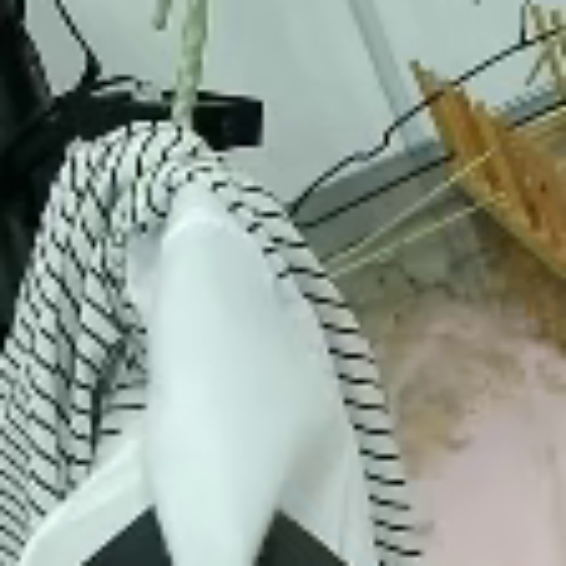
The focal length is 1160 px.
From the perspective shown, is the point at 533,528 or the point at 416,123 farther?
the point at 416,123

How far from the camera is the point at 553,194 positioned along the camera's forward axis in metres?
0.851

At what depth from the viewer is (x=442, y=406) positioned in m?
0.701

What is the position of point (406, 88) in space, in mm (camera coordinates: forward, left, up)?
(1156, -119, 188)

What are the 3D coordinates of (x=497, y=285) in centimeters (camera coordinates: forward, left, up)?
(81.5, -14.8, -0.2)

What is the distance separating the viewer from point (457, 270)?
34.03 inches

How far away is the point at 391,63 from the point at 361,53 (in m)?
0.031

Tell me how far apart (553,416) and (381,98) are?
575mm

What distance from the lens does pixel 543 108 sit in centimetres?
107.2

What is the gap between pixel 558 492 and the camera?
1.925 ft

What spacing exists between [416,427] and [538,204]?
0.843ft

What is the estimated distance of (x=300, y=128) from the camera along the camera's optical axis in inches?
45.95

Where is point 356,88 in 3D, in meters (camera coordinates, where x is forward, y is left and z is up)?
(1.157, -0.070, 0.189)

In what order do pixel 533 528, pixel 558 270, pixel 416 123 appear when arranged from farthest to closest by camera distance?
pixel 416 123, pixel 558 270, pixel 533 528

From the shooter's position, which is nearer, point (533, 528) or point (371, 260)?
point (533, 528)

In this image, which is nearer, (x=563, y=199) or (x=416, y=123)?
(x=563, y=199)

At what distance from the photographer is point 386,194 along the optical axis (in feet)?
3.441

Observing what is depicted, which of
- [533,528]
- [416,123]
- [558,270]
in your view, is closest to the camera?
[533,528]

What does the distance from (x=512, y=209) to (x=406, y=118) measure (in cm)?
29.3

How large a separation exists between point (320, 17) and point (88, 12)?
0.220 metres

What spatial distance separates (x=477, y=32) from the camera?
1.133 metres

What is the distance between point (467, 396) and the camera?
2.295 ft
